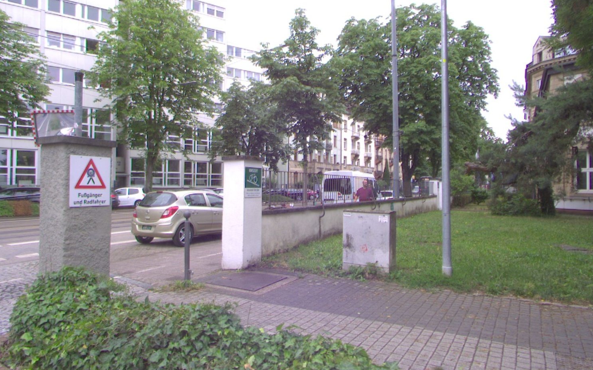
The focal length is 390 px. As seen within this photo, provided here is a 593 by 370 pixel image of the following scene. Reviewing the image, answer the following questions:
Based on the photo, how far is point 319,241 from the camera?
917 cm

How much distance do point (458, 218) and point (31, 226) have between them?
16.4 meters

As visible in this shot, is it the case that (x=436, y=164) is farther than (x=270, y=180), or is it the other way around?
(x=436, y=164)

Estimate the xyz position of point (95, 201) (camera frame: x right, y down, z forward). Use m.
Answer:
(-2.20, 0.17, 4.29)

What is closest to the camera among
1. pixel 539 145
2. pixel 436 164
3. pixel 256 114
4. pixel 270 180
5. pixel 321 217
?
pixel 270 180

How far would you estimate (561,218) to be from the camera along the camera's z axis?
54.5 feet

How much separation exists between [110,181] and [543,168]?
16.9 metres

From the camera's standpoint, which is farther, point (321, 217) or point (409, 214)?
point (409, 214)

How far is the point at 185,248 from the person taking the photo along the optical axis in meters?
9.70

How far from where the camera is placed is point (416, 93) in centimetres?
3242

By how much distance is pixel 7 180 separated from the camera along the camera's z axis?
3054 centimetres

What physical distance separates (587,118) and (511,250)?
12685 mm

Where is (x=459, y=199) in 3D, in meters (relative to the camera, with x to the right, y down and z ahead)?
(10.55, 0.87, 25.62)

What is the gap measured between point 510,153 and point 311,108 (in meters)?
8.74

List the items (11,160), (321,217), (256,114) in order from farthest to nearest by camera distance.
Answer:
(256,114) → (11,160) → (321,217)

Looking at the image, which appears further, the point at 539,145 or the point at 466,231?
the point at 539,145

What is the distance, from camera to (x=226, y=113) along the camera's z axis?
128 ft

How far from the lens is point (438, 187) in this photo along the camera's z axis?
2272 centimetres

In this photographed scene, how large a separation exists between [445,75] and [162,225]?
24.9 feet

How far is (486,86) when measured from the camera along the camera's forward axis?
33289mm

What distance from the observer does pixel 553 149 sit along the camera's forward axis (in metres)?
14.8

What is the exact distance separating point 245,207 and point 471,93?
28803mm

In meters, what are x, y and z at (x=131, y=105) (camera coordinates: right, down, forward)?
(-13.33, -6.17, 31.48)
